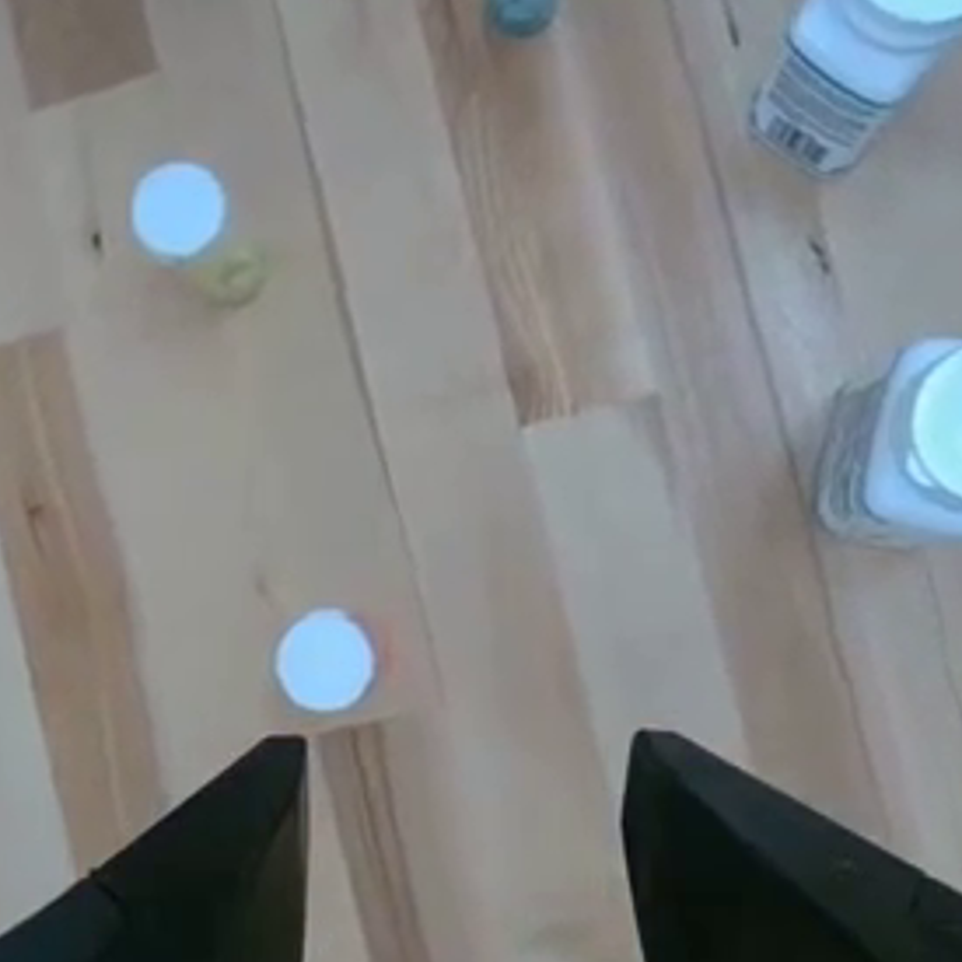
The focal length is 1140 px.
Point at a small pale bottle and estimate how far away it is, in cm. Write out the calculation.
Position in the image: (953, 439)
Endpoints: (951, 341), (951, 540)
Apparent span = 540 - 341 = 199 px
Physical span ≈ 5.0 cm
Depth = focal length · physical span / apparent span = 1140 · 5.0 / 199 = 28.6 cm
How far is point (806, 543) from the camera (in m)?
0.35
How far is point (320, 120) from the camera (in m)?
0.37
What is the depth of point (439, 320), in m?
0.37
